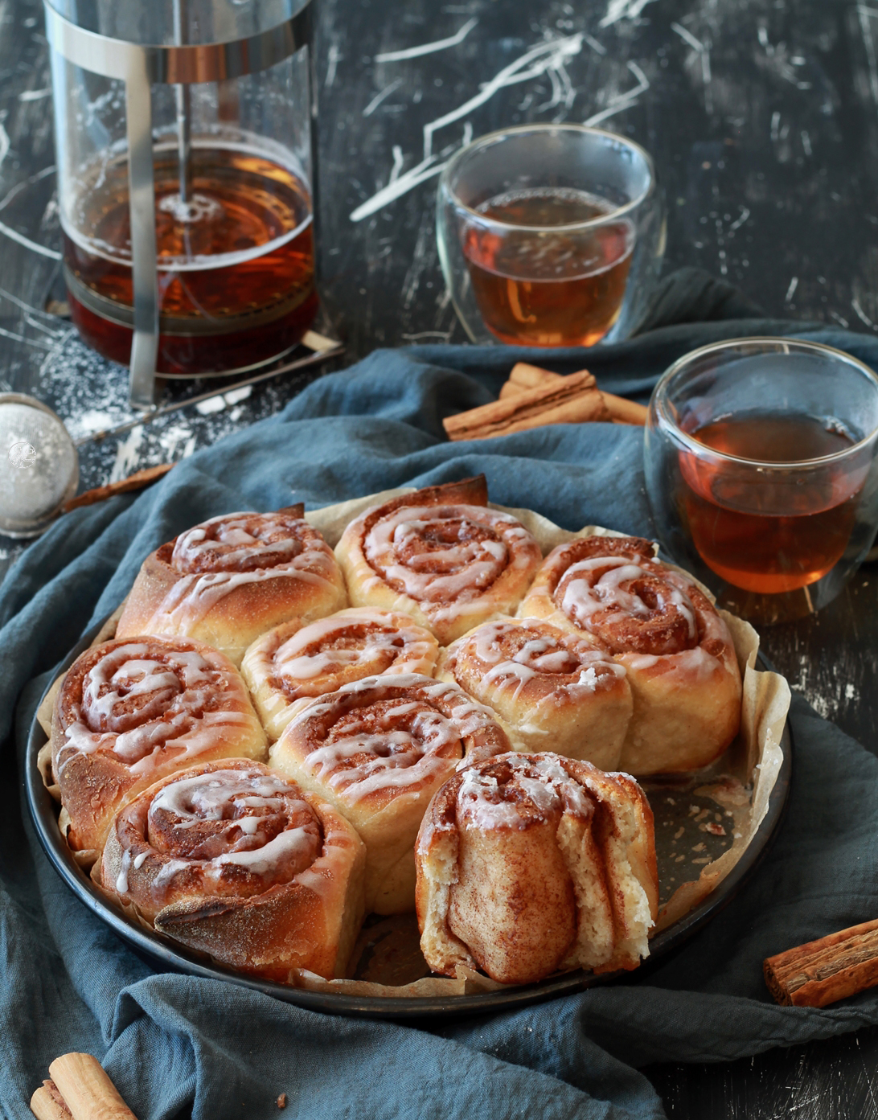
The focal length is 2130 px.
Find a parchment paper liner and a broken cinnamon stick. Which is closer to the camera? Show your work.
Parchment paper liner: at (698, 789), depth ≈ 78.4 cm
Broken cinnamon stick: at (532, 409), depth ≈ 97.0 cm
Compare the depths: 78.4 < 97.0
Closer to the camera: parchment paper liner
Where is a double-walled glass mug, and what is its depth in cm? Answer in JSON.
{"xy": [551, 234], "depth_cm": 97.2}
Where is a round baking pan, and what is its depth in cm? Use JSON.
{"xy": [378, 1003], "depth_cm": 67.6}
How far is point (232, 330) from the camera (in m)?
0.999
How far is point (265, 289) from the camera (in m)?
0.996
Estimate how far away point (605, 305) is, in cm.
99.9
